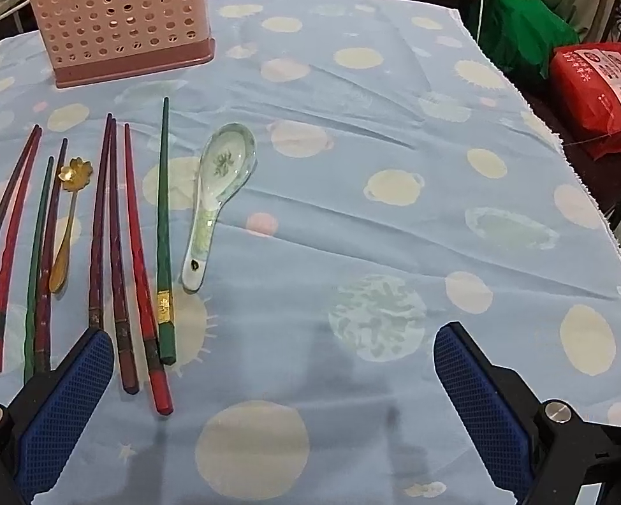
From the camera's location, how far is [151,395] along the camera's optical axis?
0.174 metres

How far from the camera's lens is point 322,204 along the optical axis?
0.822 ft

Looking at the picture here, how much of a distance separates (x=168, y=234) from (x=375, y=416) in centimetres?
15.8

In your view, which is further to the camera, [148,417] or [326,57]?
[326,57]

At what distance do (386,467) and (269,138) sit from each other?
0.234m

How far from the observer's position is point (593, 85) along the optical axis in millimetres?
702

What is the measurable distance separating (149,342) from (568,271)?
0.853ft

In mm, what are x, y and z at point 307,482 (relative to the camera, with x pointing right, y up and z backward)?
(1, -103, -155)

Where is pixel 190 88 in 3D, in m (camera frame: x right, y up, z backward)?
(-0.109, 0.149, -0.328)

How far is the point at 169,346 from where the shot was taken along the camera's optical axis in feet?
0.608

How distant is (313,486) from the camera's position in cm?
15.4

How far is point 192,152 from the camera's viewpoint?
0.277 meters

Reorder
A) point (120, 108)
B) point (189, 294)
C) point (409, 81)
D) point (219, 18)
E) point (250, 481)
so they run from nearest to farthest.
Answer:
point (250, 481)
point (189, 294)
point (120, 108)
point (409, 81)
point (219, 18)

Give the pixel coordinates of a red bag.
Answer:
(617,92)

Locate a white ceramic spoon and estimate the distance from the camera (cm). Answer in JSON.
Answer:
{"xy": [219, 200], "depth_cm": 25.0}

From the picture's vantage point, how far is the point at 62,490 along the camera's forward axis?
137mm

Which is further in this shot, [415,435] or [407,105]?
[407,105]

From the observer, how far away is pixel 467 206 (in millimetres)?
256

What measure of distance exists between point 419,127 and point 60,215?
0.285m
